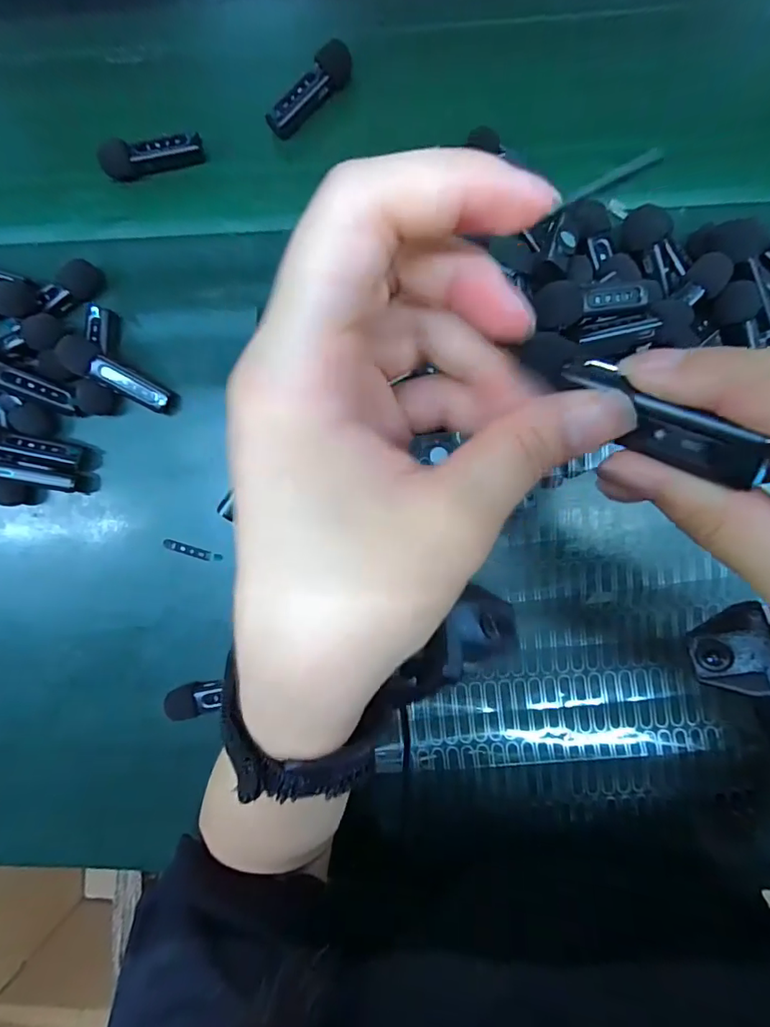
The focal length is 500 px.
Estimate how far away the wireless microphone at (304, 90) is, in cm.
31.2
